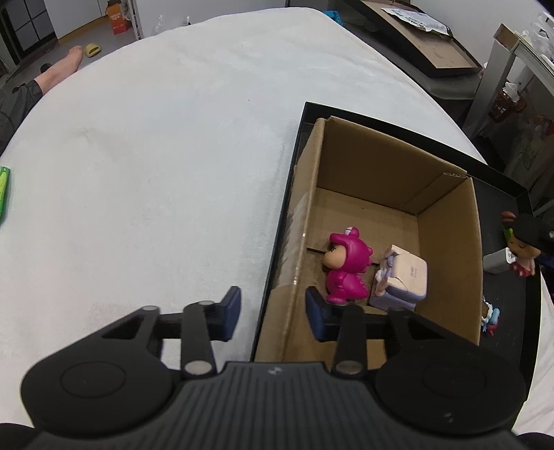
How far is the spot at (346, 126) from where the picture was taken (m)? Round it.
0.18 m.
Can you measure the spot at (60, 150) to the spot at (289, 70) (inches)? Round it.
15 in.
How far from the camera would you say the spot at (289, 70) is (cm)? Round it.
36 cm.
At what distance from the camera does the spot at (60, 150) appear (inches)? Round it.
11 in.
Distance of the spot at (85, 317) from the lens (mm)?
201 mm.
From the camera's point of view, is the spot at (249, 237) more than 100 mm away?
Yep.
